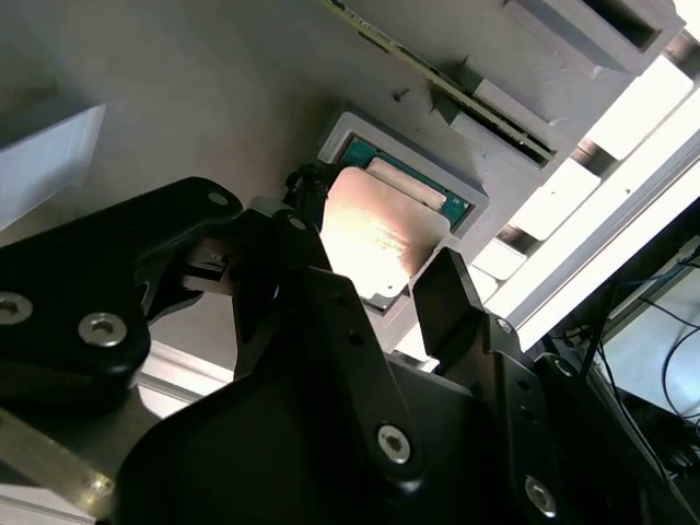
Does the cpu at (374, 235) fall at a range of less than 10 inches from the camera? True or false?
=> true
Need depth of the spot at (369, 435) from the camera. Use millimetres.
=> 64 millimetres
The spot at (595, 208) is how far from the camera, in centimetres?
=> 16.6 centimetres
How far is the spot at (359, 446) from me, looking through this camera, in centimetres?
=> 6.2 centimetres
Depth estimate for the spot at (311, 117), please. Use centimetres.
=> 14.2 centimetres
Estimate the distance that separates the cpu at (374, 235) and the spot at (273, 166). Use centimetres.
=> 4.3 centimetres
